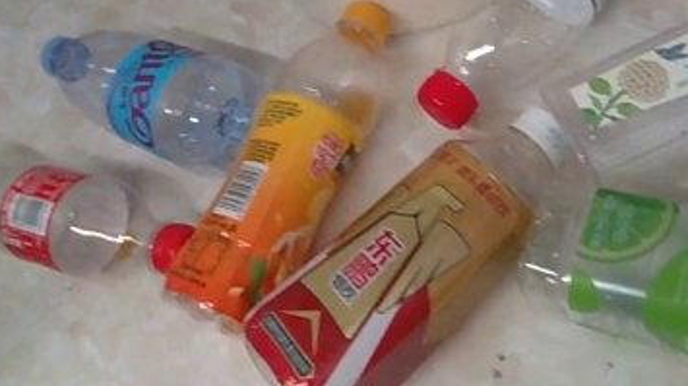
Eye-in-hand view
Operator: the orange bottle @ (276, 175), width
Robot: 5.4 cm
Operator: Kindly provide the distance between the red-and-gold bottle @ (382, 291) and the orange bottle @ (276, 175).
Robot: 9.5 cm
